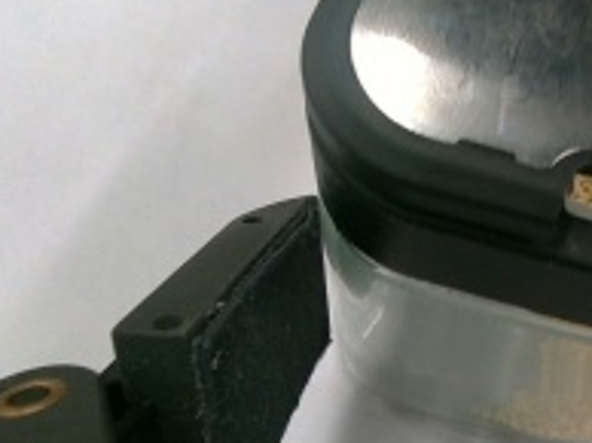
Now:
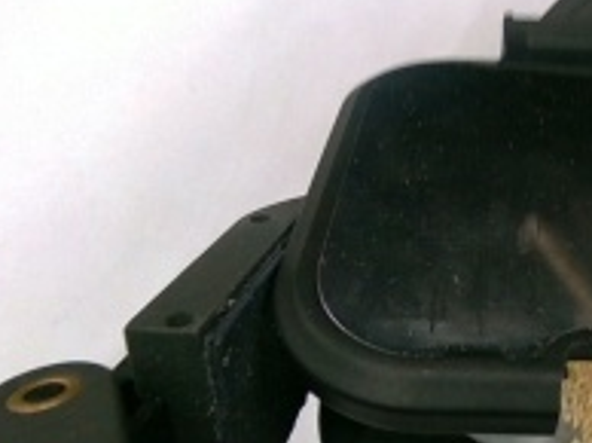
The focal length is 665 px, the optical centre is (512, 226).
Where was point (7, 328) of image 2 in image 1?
out of view
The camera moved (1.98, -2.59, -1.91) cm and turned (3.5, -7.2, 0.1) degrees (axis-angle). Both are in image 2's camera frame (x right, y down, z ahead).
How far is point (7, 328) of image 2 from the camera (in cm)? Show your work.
Same point in image 1: out of view, so can't triangulate
Depth ≈ 17.6 cm
